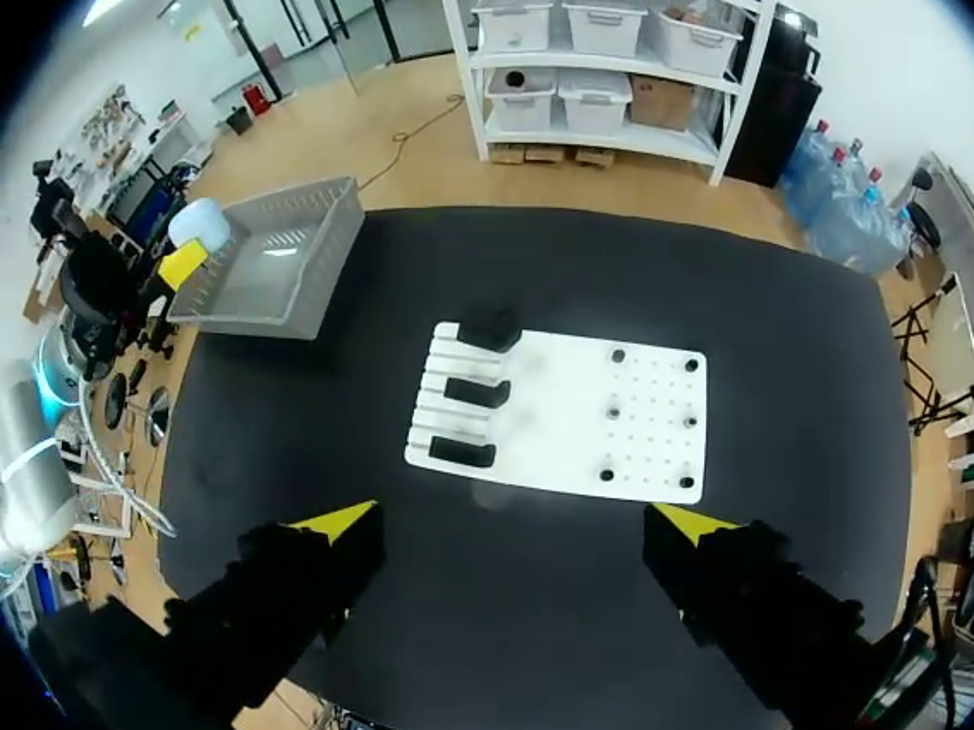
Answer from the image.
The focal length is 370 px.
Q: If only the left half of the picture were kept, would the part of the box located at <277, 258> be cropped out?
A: no
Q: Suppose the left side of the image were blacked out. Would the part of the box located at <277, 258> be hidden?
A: yes
